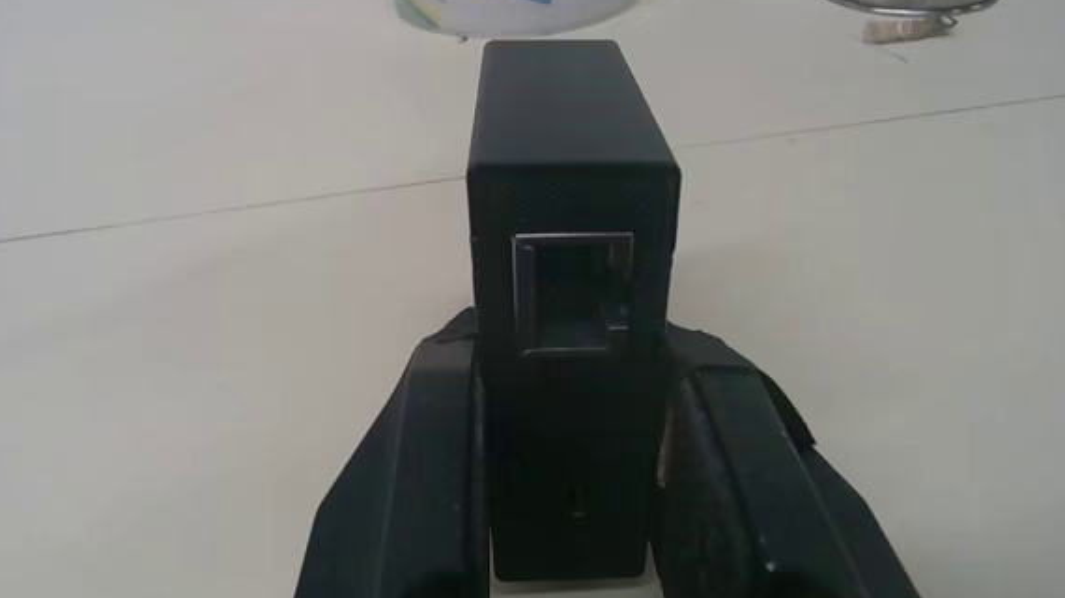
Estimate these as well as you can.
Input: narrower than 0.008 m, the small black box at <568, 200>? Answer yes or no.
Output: no
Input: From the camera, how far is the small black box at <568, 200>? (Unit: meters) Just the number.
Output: 0.07
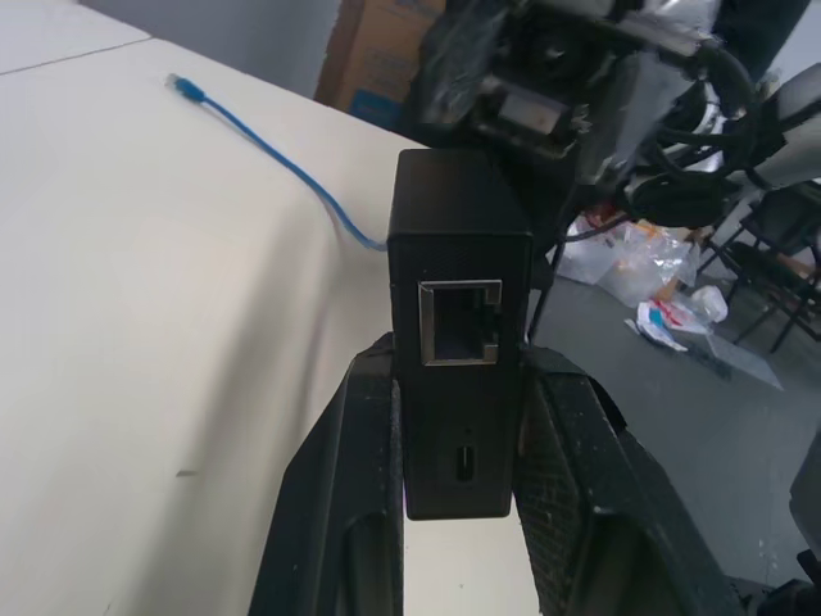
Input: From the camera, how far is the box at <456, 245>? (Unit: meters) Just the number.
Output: 0.08
